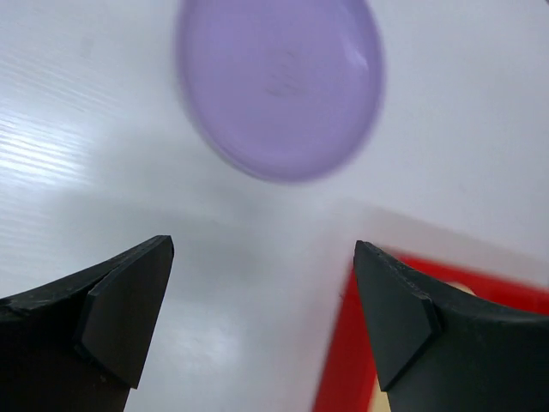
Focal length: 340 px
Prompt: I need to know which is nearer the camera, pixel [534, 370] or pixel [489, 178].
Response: pixel [534, 370]

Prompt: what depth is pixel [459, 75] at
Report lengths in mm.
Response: 408 millimeters

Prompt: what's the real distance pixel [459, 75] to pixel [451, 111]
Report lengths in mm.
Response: 44 millimeters

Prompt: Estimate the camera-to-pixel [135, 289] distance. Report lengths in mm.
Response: 113 millimeters

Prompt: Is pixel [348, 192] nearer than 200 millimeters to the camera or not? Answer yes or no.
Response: no

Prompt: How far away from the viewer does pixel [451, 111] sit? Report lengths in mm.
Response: 409 millimeters

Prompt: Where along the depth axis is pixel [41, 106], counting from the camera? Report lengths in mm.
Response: 226 millimeters

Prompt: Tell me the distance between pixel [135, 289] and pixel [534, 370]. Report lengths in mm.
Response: 107 millimeters

